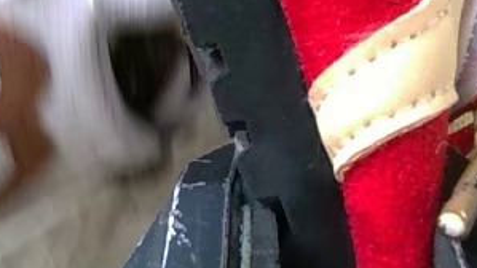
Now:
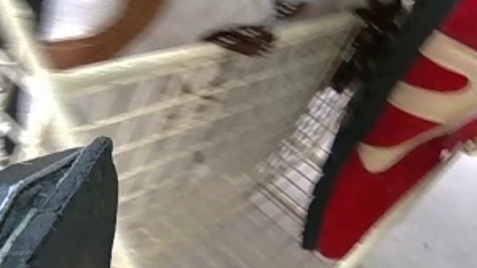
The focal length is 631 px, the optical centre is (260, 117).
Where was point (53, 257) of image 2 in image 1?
on the gripper
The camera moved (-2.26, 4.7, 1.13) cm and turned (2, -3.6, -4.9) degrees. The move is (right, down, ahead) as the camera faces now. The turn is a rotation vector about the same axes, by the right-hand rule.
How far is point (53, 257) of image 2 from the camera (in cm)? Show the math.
Match in image 1: it moves with the camera, so can't triangulate
Depth ≈ 7.1 cm
